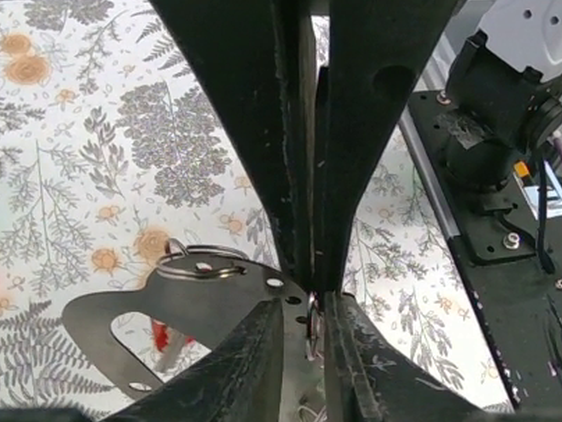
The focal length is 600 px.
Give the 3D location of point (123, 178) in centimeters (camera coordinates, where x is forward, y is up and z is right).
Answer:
(52.2, 2.7, -13.5)

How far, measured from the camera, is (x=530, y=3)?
394mm

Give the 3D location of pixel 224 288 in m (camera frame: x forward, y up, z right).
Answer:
(0.151, -0.020, -0.014)

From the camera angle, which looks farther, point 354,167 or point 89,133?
point 89,133

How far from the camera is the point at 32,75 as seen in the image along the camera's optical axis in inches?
23.15

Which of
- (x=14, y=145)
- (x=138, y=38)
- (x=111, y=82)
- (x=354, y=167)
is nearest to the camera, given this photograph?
(x=354, y=167)

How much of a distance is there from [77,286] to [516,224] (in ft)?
1.203

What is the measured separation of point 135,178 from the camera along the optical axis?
1.717 feet

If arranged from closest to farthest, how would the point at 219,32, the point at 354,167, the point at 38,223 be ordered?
the point at 219,32
the point at 354,167
the point at 38,223

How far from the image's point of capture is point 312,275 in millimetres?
148

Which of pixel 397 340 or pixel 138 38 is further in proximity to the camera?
pixel 138 38

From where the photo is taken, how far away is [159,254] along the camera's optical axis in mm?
481

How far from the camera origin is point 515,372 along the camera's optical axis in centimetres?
43.9

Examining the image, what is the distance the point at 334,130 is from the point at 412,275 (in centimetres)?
39.2

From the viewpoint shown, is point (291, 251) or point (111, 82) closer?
point (291, 251)

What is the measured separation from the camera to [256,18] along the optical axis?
0.300 feet

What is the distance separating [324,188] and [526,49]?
33.9 cm

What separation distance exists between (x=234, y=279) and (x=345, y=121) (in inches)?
2.18

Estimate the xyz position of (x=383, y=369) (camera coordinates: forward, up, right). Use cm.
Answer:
(9.2, -2.5, 1.6)

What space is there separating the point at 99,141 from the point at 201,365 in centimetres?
48.1

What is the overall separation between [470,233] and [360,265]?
0.101m

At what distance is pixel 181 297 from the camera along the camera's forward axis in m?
0.157

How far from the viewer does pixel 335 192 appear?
0.125 meters
